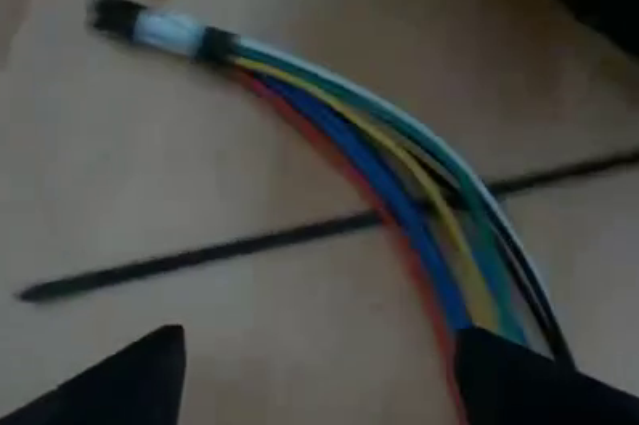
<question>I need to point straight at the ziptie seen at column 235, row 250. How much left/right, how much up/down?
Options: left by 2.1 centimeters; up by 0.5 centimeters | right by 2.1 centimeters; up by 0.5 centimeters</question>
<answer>left by 2.1 centimeters; up by 0.5 centimeters</answer>
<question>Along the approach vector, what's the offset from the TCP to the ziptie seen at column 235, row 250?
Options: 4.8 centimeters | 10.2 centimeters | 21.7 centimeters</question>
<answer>4.8 centimeters</answer>
